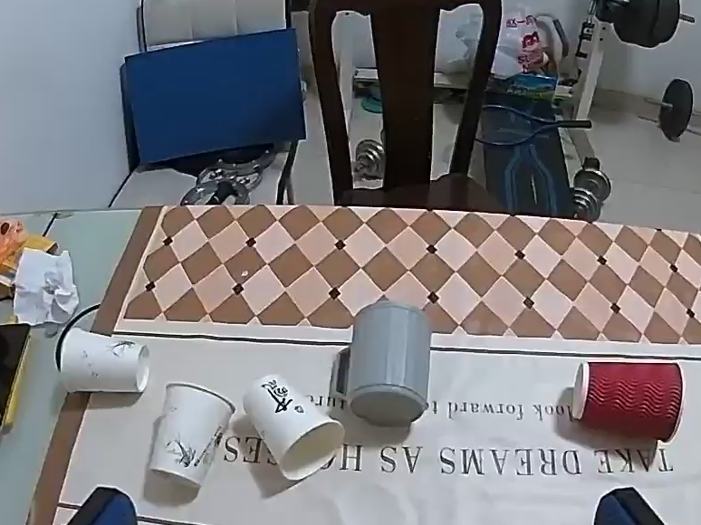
Q: To push the red ribbed cup seen at (631,399) away from the grey cup seen at (385,362), which side of the red ribbed cup seen at (631,399) does my hand go on, right or left, from the camera's view?
A: left
Q: Say someone nudges the red ribbed cup seen at (631,399) straight toward the middle of the picture. Would it slide left or right?
A: left
